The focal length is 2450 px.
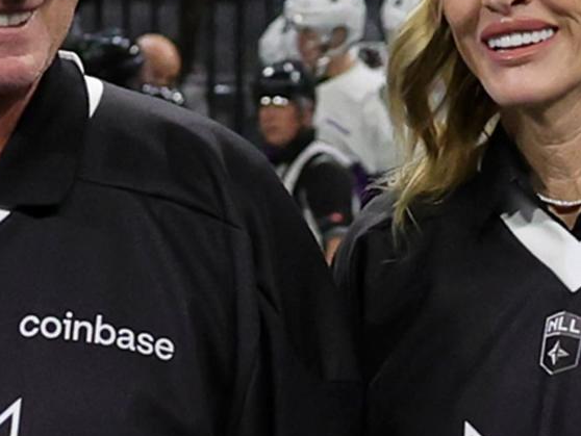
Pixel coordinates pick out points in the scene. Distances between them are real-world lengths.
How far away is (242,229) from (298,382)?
167 millimetres

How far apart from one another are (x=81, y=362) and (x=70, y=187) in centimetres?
18

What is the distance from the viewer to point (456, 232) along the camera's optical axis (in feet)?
9.40

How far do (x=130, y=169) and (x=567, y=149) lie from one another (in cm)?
57

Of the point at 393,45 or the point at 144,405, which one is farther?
the point at 393,45

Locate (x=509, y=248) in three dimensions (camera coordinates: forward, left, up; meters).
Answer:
(2.82, -0.25, -0.03)

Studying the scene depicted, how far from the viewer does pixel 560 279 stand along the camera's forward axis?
2772mm

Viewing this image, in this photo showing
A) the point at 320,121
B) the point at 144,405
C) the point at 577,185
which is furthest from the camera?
the point at 320,121

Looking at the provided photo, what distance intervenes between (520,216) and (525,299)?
106 mm

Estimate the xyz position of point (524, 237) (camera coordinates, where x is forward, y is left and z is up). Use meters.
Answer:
(2.82, -0.27, -0.02)

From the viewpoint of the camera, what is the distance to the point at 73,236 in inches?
96.5

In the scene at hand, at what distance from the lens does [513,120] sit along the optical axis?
2851 millimetres

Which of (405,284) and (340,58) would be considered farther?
(340,58)

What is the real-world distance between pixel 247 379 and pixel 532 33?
54cm

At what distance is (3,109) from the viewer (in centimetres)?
246

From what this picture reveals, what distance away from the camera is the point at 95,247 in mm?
2451

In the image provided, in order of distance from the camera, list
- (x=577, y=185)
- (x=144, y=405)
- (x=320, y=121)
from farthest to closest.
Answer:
(x=320, y=121), (x=577, y=185), (x=144, y=405)

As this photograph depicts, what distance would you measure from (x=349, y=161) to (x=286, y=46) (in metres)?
0.81

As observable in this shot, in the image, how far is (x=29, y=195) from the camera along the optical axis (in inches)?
96.1

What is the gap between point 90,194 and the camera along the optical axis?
97.3 inches

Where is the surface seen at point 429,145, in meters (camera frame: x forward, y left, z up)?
(2.95, -0.17, 0.09)

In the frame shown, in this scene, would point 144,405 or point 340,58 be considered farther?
point 340,58

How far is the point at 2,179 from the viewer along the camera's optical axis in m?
2.44
